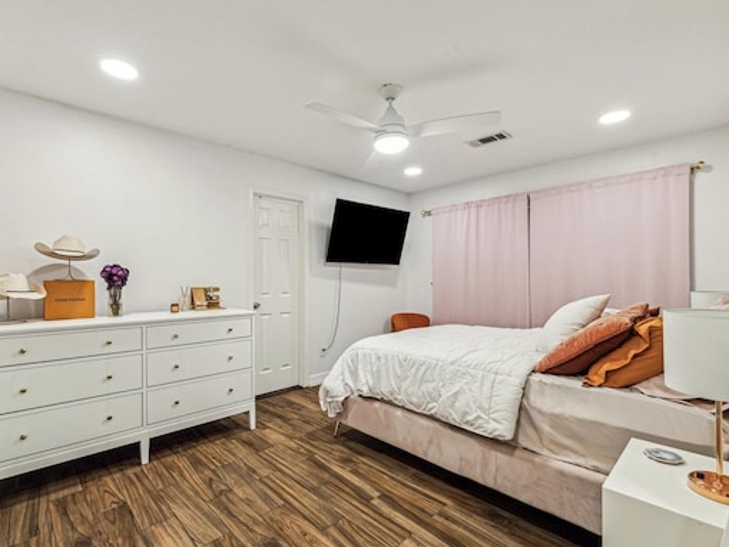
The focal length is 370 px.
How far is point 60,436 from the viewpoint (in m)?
1.98

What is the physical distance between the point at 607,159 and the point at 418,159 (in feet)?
5.84

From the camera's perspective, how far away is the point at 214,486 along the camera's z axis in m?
2.08

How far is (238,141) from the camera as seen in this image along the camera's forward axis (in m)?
3.25

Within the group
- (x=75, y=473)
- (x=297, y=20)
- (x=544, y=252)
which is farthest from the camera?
(x=544, y=252)

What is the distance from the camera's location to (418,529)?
1784mm

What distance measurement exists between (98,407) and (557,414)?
261 cm

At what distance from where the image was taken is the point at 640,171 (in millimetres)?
3507

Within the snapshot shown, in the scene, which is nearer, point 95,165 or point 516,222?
point 95,165

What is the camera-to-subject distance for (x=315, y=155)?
3.68 metres

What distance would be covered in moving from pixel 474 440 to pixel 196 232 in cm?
270

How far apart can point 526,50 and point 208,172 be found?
2.58 m

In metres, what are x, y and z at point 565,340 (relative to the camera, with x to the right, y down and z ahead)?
(1.14, 0.39, 2.16)

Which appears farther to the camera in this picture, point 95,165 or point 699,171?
point 699,171

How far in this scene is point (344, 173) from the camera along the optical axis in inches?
171

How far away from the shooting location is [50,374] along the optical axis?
77.0 inches

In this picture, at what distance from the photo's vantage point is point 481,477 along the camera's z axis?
2021mm

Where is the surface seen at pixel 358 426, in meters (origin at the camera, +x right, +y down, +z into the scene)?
(-0.05, 1.12, 2.63)

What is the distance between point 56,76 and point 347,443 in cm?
307

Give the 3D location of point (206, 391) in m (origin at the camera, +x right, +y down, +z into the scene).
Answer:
(-1.18, 0.88, 2.62)

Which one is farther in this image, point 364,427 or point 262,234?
point 262,234

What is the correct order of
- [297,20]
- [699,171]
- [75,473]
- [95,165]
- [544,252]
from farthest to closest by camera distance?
[544,252] > [699,171] > [95,165] > [75,473] > [297,20]

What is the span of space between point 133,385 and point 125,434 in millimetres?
310
